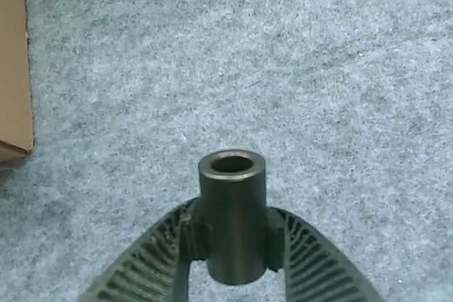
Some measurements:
Prompt: Depth of the black sleeve from the viewer?
Response: 10.6cm

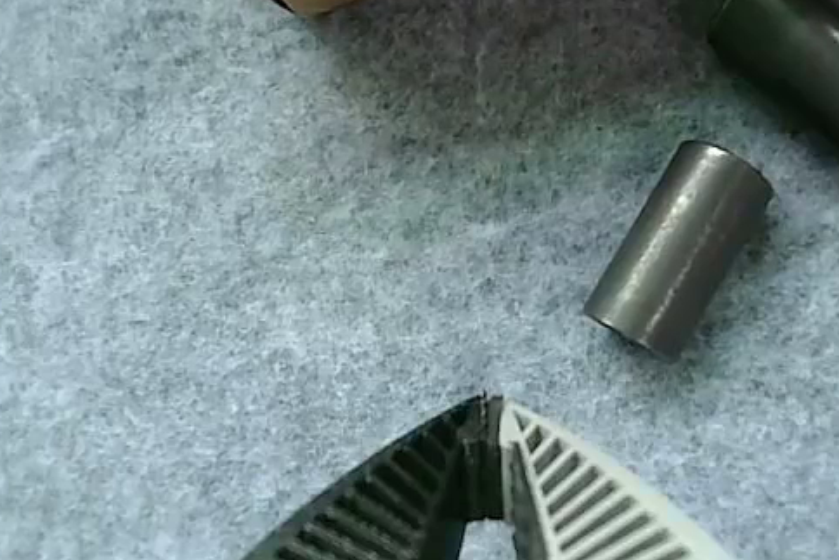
Prompt: Depth of the loose sleeve from the viewer?
Response: 12.2cm

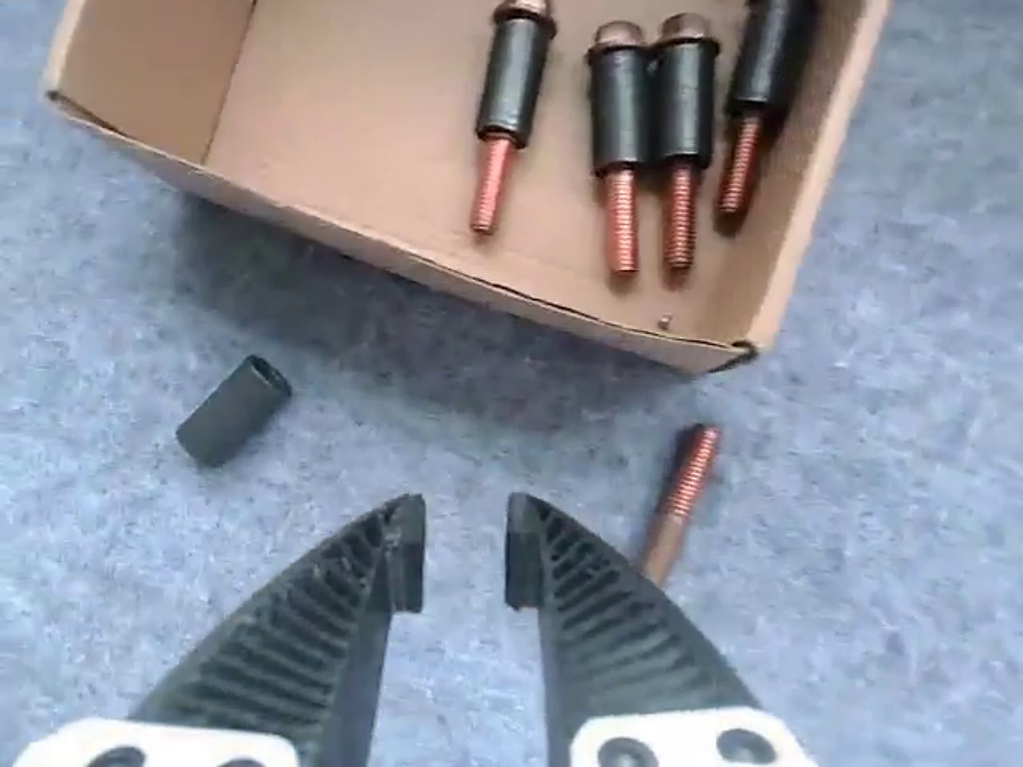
Prompt: Depth of the cardboard box from the viewer?
Response: 21.7cm

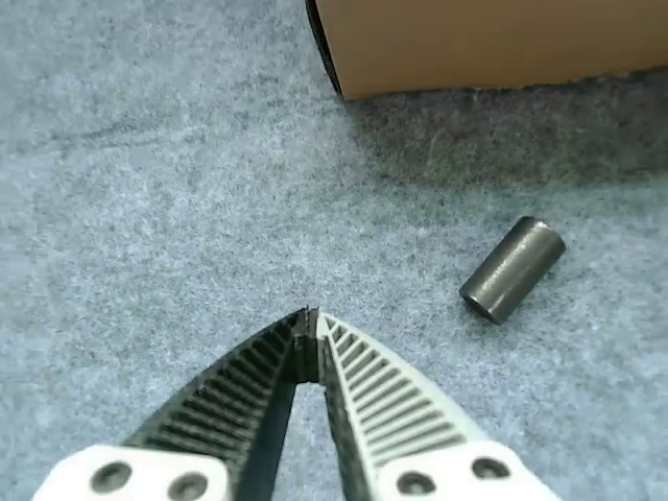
Prompt: Depth of the loose sleeve from the viewer?
Response: 15.1cm

